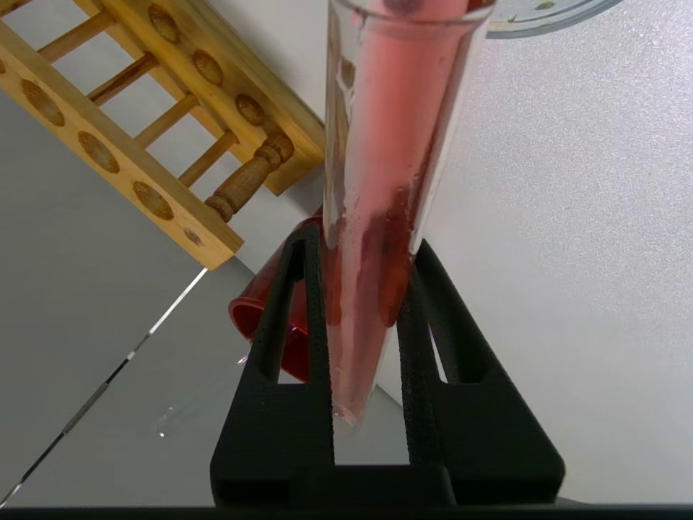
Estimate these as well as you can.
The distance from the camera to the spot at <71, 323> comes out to 0.36 metres.
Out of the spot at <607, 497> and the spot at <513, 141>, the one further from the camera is the spot at <607, 497>.
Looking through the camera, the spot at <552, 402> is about 0.34 metres away.
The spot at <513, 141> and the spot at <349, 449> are 0.37 metres apart.
